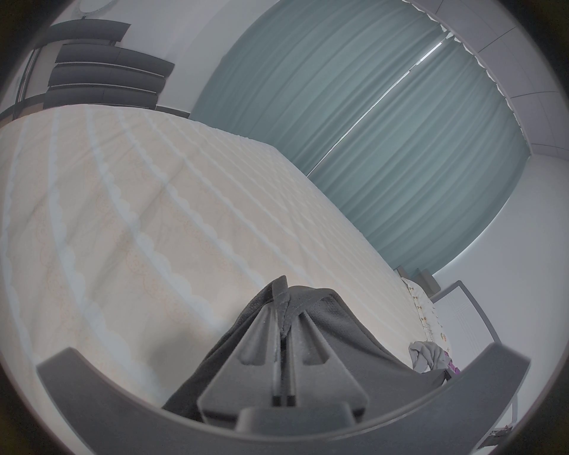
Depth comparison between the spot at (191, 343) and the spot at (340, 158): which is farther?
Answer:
spot at (340, 158)
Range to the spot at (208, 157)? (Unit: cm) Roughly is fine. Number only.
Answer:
32
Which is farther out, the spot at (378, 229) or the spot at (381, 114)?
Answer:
spot at (378, 229)
